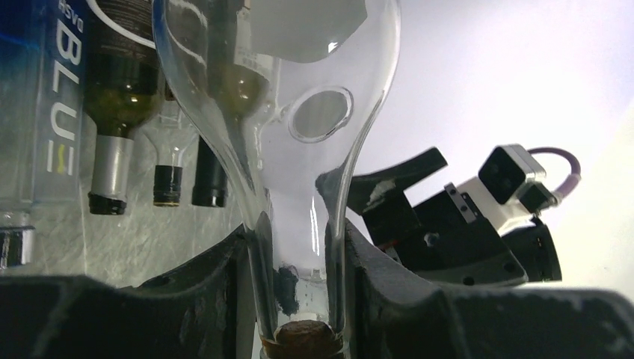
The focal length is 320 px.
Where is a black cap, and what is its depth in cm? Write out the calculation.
Pixel: (168, 173)
Opposite edges: (166, 207), (168, 166)
Apparent size = √((168 - 166)² + (207 - 166)²) = 41 px
Physical size ≈ 4.6 cm
Depth = focal length · physical size / apparent size = 320 · 4.6 / 41 = 35.9 cm
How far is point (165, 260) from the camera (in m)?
0.452
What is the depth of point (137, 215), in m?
0.386
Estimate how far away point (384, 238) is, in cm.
31.5
